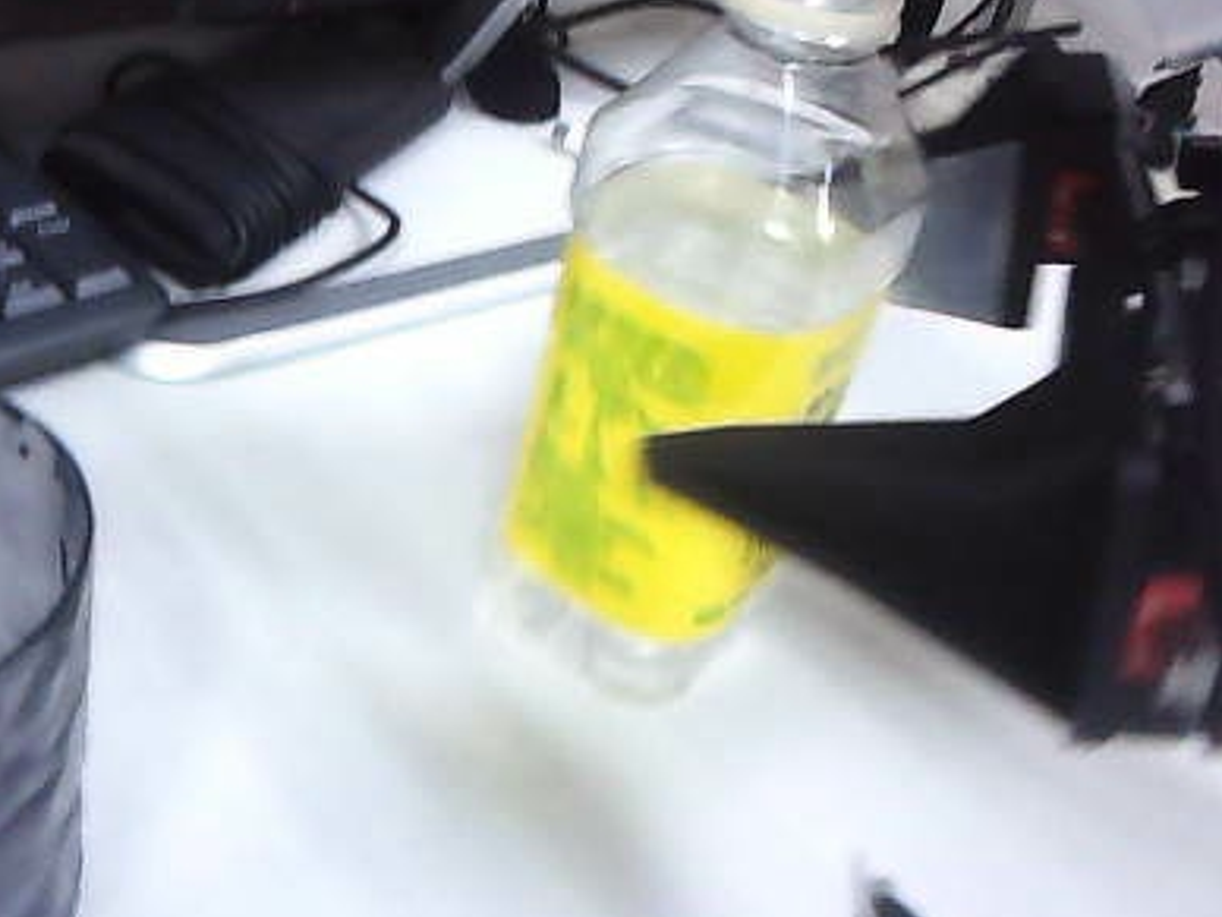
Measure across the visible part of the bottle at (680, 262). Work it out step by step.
Physical size ≈ 5.7 cm
Opposite edges: (574, 215), (861, 344)
Size in the image = √((861 - 574)² + (344 - 215)²) = 315 px
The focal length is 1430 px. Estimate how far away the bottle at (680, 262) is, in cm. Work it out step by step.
Depth = focal length × physical size / size in the image = 1430 × 5.7 / 315 = 25.9 cm
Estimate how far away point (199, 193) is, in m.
0.412
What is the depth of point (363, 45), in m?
0.497
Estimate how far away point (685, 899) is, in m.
0.280
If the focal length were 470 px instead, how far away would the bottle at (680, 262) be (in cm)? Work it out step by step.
Depth = focal length × physical size / size in the image = 470 × 5.7 / 315 = 8.5 cm
